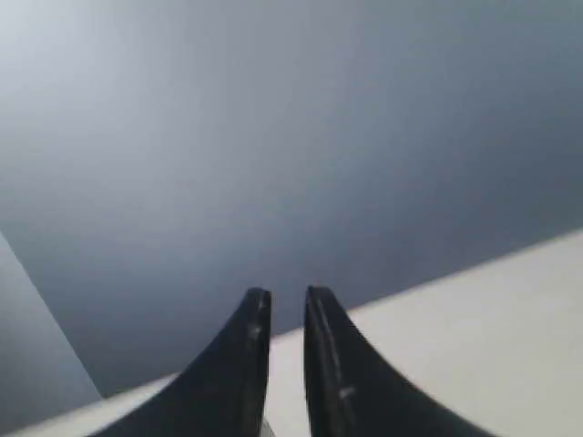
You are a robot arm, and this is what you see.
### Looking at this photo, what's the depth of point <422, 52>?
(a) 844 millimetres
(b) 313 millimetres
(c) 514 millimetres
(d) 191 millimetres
a

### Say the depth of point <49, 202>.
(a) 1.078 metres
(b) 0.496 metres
a

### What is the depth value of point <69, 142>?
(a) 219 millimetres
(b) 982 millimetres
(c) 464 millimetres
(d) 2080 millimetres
b

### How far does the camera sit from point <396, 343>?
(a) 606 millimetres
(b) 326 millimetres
a

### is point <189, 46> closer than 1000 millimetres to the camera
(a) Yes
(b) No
a

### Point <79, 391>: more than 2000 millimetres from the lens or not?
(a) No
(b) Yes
a

